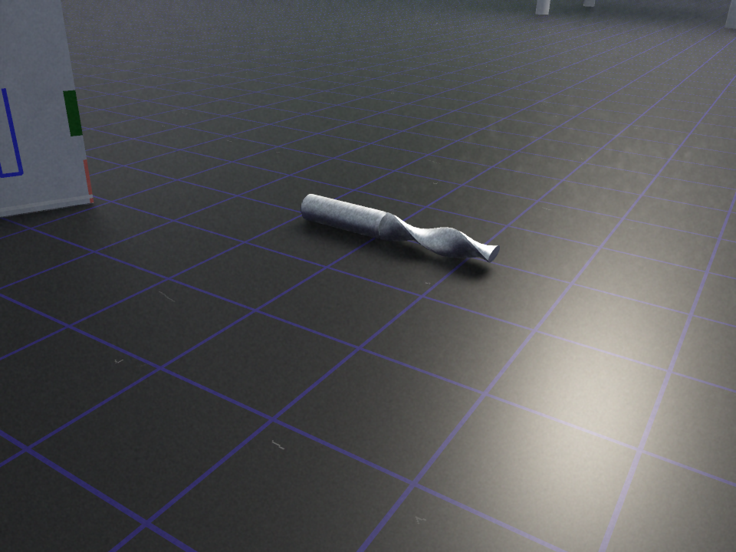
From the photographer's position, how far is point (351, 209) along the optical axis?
0.927 ft

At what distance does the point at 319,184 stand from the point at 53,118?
12.8 cm

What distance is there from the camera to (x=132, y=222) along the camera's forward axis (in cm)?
29.2

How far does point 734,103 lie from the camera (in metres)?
0.580

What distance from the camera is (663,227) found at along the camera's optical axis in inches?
12.01

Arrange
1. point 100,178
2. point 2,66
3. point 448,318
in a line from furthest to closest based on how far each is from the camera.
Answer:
point 100,178, point 2,66, point 448,318

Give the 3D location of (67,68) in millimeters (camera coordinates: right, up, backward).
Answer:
(-130, 89, -283)

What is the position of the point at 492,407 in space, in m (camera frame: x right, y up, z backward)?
(0.034, -0.036, -0.179)

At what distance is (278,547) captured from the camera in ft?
0.444

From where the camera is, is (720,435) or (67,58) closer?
(720,435)

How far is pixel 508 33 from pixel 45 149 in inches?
36.23

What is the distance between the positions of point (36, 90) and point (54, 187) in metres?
0.043

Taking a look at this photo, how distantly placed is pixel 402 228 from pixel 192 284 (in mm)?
87

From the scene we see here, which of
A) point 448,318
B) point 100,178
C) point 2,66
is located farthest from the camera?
point 100,178

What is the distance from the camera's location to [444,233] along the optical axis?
0.266 metres

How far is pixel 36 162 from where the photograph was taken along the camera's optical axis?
0.954ft

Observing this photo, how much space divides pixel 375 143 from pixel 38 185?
205 millimetres

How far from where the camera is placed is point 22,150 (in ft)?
0.938

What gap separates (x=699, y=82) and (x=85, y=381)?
0.689m

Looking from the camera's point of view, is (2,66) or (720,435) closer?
(720,435)

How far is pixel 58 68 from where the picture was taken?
0.281 meters

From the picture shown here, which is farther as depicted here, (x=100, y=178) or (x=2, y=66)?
(x=100, y=178)

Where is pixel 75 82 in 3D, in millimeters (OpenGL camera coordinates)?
(-259, 172, -583)
